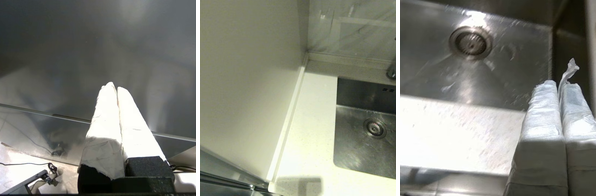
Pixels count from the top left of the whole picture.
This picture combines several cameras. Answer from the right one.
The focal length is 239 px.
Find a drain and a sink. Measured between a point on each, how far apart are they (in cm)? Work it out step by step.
Drain: at (470, 42), depth: about 66.6 cm
Sink: at (451, 70), depth: about 62.0 cm
Difference across the image: about 9.3 cm
Depth difference = 66.6 - 62.0 = 4.6 cm
Total distance = sqrt(difference across the image^2 + depth difference^2) = sqrt(9.3^2 + 4.6^2) = 10.4 cm
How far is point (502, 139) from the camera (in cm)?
34.4
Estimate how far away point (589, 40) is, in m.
0.478
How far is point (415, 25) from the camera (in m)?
0.644
